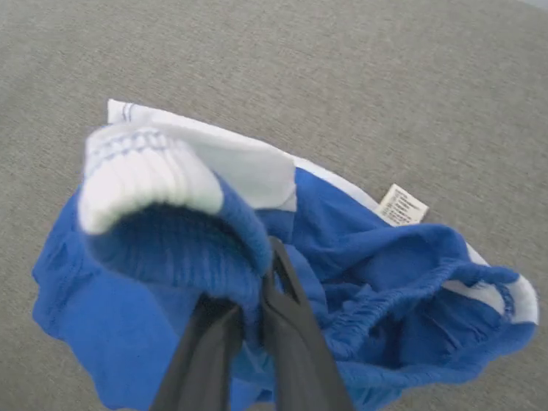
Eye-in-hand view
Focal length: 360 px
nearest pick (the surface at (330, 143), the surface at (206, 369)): The surface at (206, 369).
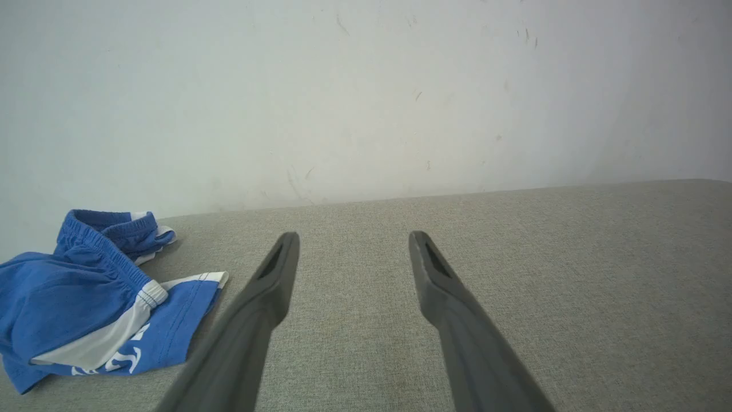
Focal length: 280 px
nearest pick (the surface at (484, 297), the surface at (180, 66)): The surface at (484, 297).
